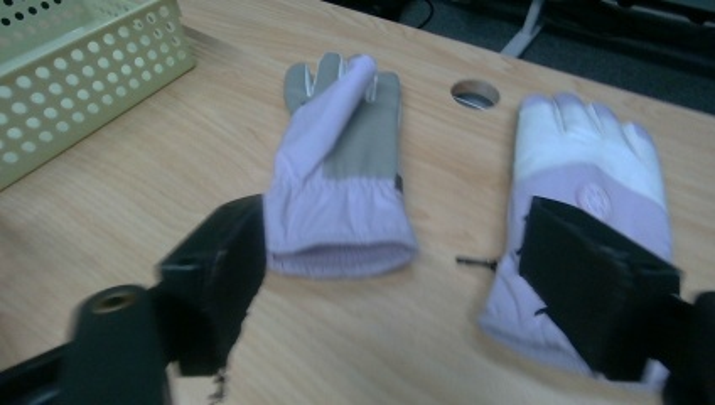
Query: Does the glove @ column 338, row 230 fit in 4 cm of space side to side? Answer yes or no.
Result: No.
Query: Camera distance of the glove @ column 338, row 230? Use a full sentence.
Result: From the viewpoint of this photo, the glove @ column 338, row 230 is 23.6 cm away.
